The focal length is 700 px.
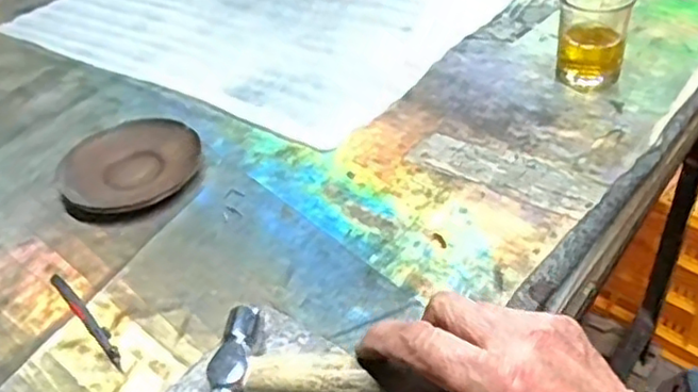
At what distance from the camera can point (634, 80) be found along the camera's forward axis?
62.4 cm

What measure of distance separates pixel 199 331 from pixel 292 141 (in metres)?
0.21

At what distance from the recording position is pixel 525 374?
26.7 centimetres

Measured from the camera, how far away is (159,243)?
520mm

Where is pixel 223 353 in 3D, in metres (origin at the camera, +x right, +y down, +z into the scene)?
(-0.061, 0.077, 0.342)

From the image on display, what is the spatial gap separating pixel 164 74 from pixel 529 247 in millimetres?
416

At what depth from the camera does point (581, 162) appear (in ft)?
1.78

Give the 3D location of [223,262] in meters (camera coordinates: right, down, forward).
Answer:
(-0.089, 0.048, 0.499)

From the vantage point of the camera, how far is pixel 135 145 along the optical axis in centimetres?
59.6

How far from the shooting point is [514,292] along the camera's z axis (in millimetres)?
444

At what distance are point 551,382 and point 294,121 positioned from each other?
1.306 ft

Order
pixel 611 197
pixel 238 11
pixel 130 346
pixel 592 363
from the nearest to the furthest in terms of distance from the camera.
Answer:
1. pixel 592 363
2. pixel 130 346
3. pixel 611 197
4. pixel 238 11

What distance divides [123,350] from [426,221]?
22.5 centimetres

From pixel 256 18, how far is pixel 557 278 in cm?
48.0

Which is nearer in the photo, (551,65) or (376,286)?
(376,286)

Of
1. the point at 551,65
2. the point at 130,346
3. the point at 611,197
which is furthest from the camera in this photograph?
the point at 551,65

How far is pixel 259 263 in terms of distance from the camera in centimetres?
49.6

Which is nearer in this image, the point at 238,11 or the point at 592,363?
the point at 592,363

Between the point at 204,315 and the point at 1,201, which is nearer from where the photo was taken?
the point at 204,315

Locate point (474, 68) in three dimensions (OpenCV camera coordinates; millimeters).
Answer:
(118, -120, 659)

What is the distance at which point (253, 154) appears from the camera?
59.0 centimetres

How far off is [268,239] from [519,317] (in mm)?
255

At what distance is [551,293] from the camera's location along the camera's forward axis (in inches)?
17.26
